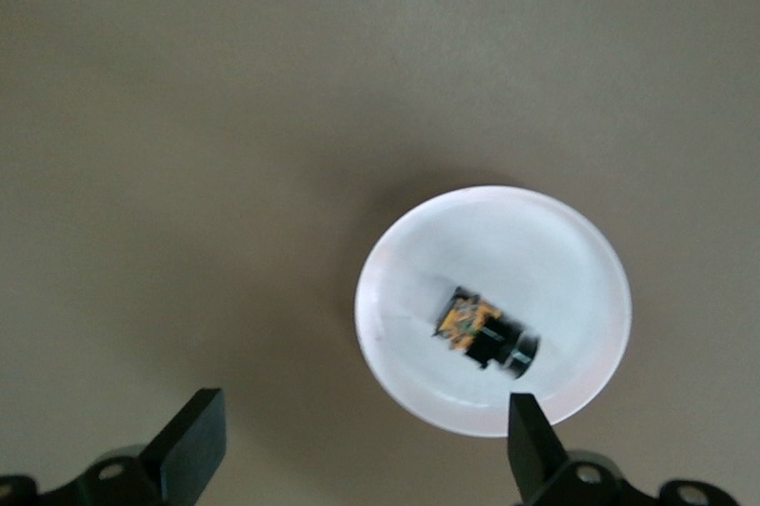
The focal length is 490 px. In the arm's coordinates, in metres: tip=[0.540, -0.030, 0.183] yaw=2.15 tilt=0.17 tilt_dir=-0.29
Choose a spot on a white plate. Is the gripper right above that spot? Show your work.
White plate: at (509, 244)
Going straight down, the gripper lands at: (417, 255)
Gap right in the picture ≈ 0.063 m
Gap up in the picture ≈ 0.009 m
Picture right, in the arm's axes = (cos(yaw), sin(yaw)) = (cos(2.15), sin(2.15)) = (-0.547, 0.837)
Picture up, in the arm's axes = (-sin(yaw), cos(yaw)) = (-0.837, -0.547)
Move = gap right × picture right + gap up × picture up = 0.063 × (-0.547, 0.837) + 0.009 × (-0.837, -0.547) = (-0.042, 0.048) m
Target = tip + move = (0.540, -0.030) + (-0.042, 0.048) = (0.498, 0.018) m
Length of the move = √((-0.042)² + 0.048²) = 0.064 m
Lined up (within 0.02 m)? 0.064 ≥ 0.02, so no
